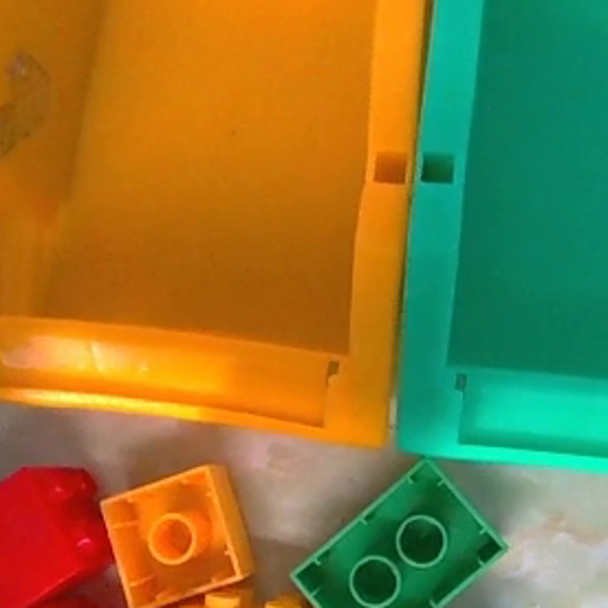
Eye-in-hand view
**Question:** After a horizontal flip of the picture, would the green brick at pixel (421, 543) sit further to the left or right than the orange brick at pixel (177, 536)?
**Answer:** left

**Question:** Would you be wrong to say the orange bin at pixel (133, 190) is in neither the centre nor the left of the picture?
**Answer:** yes

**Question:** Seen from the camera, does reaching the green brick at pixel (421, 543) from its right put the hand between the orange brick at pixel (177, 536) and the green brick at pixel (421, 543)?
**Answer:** no

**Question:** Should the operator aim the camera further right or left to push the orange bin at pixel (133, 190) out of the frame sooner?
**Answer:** right

